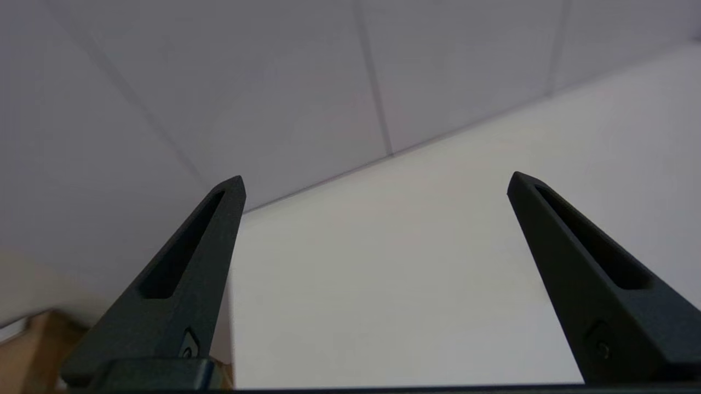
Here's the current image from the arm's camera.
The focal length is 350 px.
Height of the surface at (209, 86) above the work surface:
311 mm
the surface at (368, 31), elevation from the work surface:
300 mm
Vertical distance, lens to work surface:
581 mm
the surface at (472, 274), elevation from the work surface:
0 mm
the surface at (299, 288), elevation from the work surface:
0 mm
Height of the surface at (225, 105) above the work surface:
268 mm
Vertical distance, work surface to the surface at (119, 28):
436 mm
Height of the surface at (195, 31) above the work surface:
397 mm
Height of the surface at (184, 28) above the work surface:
406 mm
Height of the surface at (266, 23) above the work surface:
371 mm
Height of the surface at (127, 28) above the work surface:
432 mm
